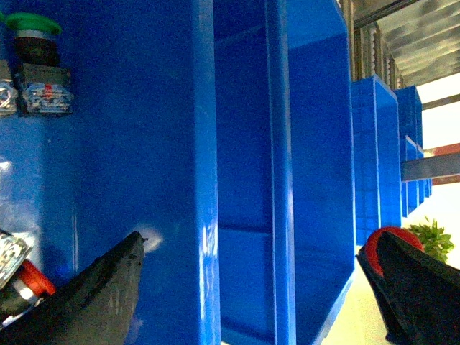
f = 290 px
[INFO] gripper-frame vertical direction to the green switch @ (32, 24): Up
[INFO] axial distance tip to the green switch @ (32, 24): 16.5 cm
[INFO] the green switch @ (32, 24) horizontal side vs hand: Left
